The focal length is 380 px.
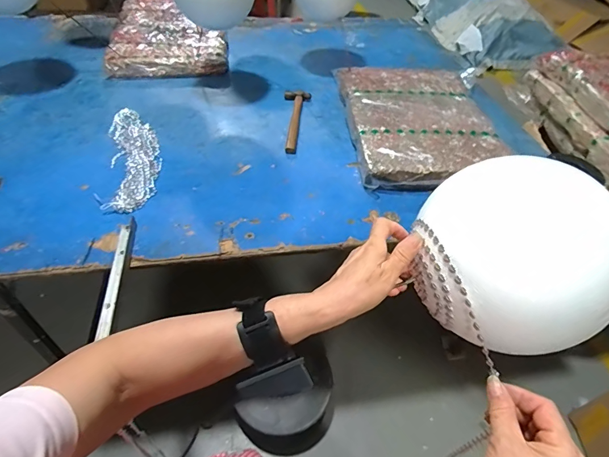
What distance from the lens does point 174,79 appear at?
3.789ft

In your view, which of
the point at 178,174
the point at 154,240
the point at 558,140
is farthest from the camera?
the point at 558,140

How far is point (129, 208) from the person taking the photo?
750mm

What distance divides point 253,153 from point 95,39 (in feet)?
2.897

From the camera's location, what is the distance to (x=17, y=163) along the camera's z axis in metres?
0.854

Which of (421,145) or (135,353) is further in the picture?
(421,145)

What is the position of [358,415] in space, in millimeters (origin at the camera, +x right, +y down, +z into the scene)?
(173, 602, 1215)

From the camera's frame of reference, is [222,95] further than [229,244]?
Yes

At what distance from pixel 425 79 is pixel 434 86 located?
0.162ft

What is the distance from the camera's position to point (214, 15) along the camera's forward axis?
0.941m

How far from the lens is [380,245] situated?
375 millimetres

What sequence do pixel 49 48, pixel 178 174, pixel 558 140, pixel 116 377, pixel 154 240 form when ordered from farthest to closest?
pixel 49 48, pixel 558 140, pixel 178 174, pixel 154 240, pixel 116 377

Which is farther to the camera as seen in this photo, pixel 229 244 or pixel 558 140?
pixel 558 140

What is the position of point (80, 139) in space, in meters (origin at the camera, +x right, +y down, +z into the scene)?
(-0.547, -0.217, 0.922)

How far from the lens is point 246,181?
835 mm

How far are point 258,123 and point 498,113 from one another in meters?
0.746

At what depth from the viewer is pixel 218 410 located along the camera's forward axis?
3.868 feet

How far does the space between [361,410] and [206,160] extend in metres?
0.921

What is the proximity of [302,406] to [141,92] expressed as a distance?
1.005 meters

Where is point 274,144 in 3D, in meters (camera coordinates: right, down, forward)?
(-0.075, -0.209, 0.938)

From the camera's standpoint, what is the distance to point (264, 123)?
100.4 centimetres

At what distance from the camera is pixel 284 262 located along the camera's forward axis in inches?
27.71

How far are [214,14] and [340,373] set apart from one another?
3.744 feet
